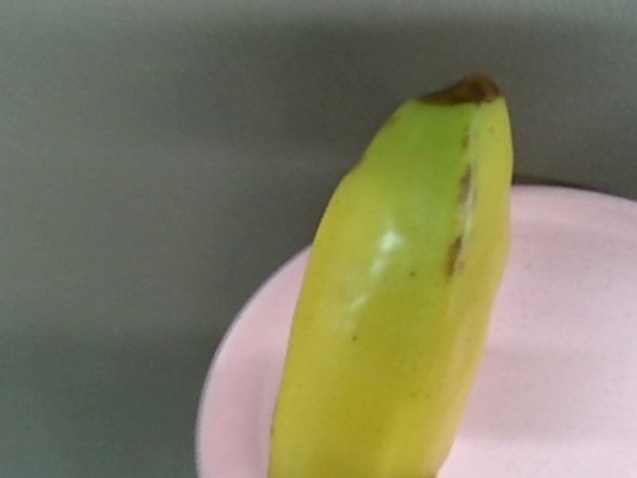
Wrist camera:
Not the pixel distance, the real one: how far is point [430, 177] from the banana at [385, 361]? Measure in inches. 1.3 in
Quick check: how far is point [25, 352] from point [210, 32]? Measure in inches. 5.4 in
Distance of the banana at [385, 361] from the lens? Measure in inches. 4.6 in
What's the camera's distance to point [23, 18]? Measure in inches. 8.3 in
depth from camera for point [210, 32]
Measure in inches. 7.7 in
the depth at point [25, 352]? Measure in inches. 9.9 in
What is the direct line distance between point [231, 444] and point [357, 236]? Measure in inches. 5.0 in
